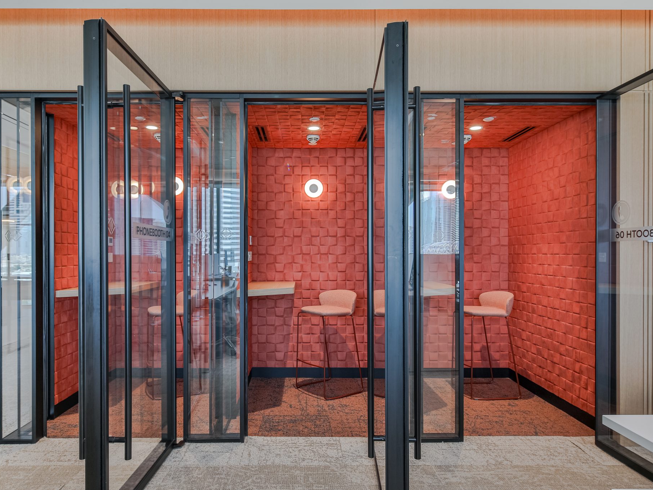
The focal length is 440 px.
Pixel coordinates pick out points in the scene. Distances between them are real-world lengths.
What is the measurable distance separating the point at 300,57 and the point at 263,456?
2.98 metres

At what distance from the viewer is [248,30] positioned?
3348 millimetres

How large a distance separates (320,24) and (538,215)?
3.00 meters

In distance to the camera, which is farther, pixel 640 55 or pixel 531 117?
pixel 531 117

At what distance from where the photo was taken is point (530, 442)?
3.54 metres

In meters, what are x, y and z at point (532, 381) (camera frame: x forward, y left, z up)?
(4.85, -2.15, -1.42)

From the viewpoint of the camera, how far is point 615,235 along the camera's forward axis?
11.0 ft

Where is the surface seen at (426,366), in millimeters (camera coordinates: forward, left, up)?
(3335, -721, -879)

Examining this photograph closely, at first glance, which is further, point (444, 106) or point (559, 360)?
point (559, 360)

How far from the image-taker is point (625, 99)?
3.30 metres

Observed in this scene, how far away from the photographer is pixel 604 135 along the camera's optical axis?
11.4 feet

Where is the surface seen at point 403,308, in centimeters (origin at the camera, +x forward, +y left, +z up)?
(211, -35, -29)

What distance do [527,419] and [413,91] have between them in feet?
10.1

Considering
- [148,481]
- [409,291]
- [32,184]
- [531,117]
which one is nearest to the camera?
[409,291]

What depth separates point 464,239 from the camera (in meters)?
5.32

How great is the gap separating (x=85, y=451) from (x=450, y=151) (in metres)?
3.00

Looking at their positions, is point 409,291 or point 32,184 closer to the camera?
point 409,291

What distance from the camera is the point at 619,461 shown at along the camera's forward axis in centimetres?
329

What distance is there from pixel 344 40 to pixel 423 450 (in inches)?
126

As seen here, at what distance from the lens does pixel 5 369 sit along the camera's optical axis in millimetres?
3354

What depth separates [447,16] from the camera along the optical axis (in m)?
3.42

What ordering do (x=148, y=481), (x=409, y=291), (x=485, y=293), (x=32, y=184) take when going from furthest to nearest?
1. (x=485, y=293)
2. (x=32, y=184)
3. (x=148, y=481)
4. (x=409, y=291)

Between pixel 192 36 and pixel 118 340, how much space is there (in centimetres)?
234
